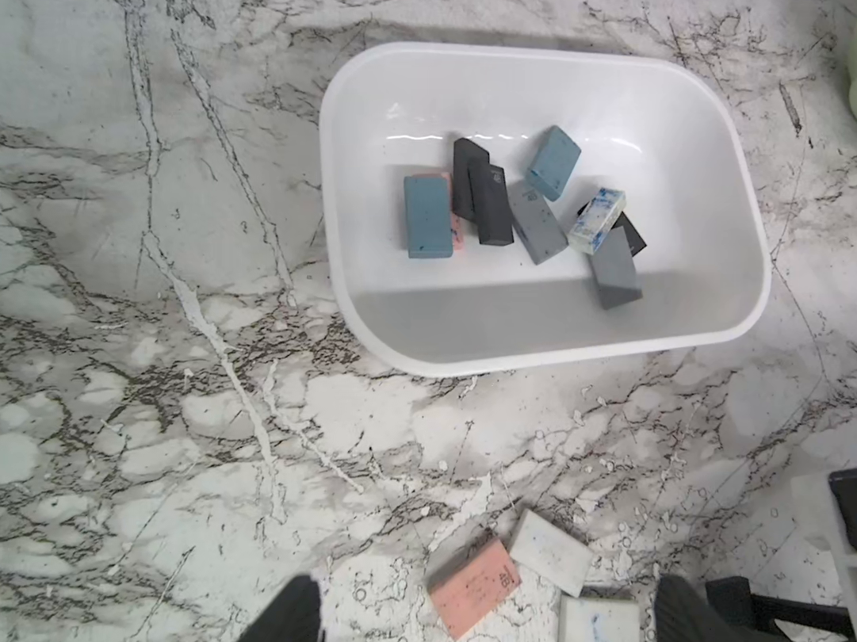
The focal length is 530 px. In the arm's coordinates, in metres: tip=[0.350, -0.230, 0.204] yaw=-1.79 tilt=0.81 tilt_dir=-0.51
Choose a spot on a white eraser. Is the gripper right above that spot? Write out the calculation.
White eraser: at (543, 550)
Where the gripper would land: (367, 519)
Error right in the image ≈ 0.089 m
Error up in the image ≈ -0.015 m
Image right, in the arm's axes = (cos(yaw), sin(yaw)) = (cos(-1.79), sin(-1.79)) = (-0.217, -0.976)
Image up, in the arm's axes = (-sin(yaw), cos(yaw)) = (0.976, -0.217)
Move = error right × image right + error up × image up = 0.089 × (-0.217, -0.976) + (-0.015) × (0.976, -0.217) = (-0.034, -0.084) m
Goal = tip + move = (0.350, -0.230) + (-0.034, -0.084) = (0.316, -0.314) m
Distance to move = √((-0.034)² + (-0.084)²) = 0.091 m
Lined up (within 0.02 m)? 0.091 ≥ 0.02, so no
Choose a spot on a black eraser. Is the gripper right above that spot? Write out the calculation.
Black eraser: at (490, 196)
Where the gripper would land: (367, 519)
Error right in the image ≈ 0.057 m
Error up in the image ≈ 0.164 m
Image right, in the arm's axes = (cos(yaw), sin(yaw)) = (cos(-1.79), sin(-1.79)) = (-0.217, -0.976)
Image up, in the arm's axes = (-sin(yaw), cos(yaw)) = (0.976, -0.217)
Move = error right × image right + error up × image up = 0.057 × (-0.217, -0.976) + 0.164 × (0.976, -0.217) = (0.148, -0.091) m
Goal = tip + move = (0.350, -0.230) + (0.148, -0.091) = (0.498, -0.321) m
Distance to move = √(0.148² + (-0.091)²) = 0.174 m
Lined up (within 0.02 m)? 0.174 ≥ 0.02, so no
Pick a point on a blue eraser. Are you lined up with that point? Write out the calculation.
Blue eraser: at (559, 154)
Where the gripper would land: (367, 519)
Error right in the image ≈ 0.104 m
Error up in the image ≈ 0.201 m
Image right, in the arm's axes = (cos(yaw), sin(yaw)) = (cos(-1.79), sin(-1.79)) = (-0.217, -0.976)
Image up, in the arm's axes = (-sin(yaw), cos(yaw)) = (0.976, -0.217)
Move = error right × image right + error up × image up = 0.104 × (-0.217, -0.976) + 0.201 × (0.976, -0.217) = (0.174, -0.145) m
Goal = tip + move = (0.350, -0.230) + (0.174, -0.145) = (0.524, -0.375) m
Distance to move = √(0.174² + (-0.145)²) = 0.226 m
Lined up (within 0.02 m)? 0.226 ≥ 0.02, so no
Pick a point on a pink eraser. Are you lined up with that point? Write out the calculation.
Pink eraser: at (480, 586)
Where the gripper would land: (367, 519)
Error right in the image ≈ 0.056 m
Error up in the image ≈ -0.030 m
Image right, in the arm's axes = (cos(yaw), sin(yaw)) = (cos(-1.79), sin(-1.79)) = (-0.217, -0.976)
Image up, in the arm's axes = (-sin(yaw), cos(yaw)) = (0.976, -0.217)
Move = error right × image right + error up × image up = 0.056 × (-0.217, -0.976) + (-0.030) × (0.976, -0.217) = (-0.041, -0.048) m
Goal = tip + move = (0.350, -0.230) + (-0.041, -0.048) = (0.309, -0.278) m
Distance to move = √((-0.041)² + (-0.048)²) = 0.063 m
Lined up (within 0.02 m)? 0.063 ≥ 0.02, so no
